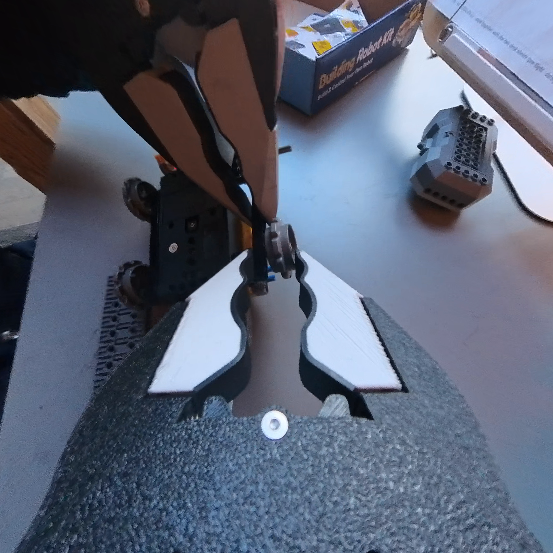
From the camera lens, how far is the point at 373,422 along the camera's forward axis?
2.07 inches

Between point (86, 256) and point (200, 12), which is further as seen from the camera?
point (86, 256)

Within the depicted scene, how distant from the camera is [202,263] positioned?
15.7 cm

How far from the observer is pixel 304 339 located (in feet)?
0.253

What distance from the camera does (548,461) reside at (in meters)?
0.150

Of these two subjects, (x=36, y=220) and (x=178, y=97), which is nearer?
(x=178, y=97)

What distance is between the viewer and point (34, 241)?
349 millimetres

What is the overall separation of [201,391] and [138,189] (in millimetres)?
193

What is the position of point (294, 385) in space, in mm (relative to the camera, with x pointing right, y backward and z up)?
(13, -174, -82)

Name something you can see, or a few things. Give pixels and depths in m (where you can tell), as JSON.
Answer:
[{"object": "beam", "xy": [259, 257]}, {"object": "gear", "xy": [279, 251], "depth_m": 0.136}, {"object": "grey motor block", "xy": [458, 161], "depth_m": 0.203}]

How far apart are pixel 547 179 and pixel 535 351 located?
7.21 inches

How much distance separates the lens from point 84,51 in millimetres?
104

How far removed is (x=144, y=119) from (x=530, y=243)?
0.320 metres

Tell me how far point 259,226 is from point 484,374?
0.198 metres

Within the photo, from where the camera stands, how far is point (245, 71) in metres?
0.101

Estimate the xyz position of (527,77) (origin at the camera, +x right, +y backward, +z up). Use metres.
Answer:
(0.196, -0.181, 0.156)

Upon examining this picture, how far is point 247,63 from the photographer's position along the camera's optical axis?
10.0 cm
